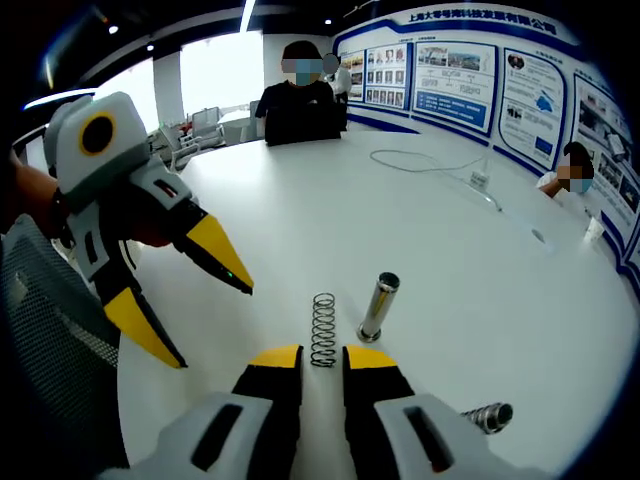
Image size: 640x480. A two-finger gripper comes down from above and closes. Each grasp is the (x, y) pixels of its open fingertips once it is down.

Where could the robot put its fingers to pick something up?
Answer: [[369, 283], [386, 347]]

